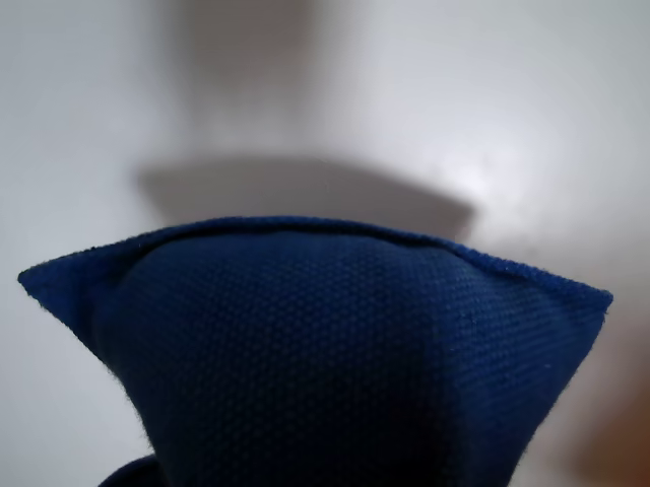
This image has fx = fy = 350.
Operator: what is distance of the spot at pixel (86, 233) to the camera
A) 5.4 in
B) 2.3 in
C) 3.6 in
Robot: A
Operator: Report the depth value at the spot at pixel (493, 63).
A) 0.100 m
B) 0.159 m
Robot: A
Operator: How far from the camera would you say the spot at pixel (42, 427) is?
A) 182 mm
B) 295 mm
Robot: A
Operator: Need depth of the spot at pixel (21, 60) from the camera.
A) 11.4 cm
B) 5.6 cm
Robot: A
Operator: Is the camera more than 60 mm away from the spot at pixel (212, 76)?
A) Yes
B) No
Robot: A
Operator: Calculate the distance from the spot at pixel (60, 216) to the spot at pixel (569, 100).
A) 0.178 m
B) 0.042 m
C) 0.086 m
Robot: A
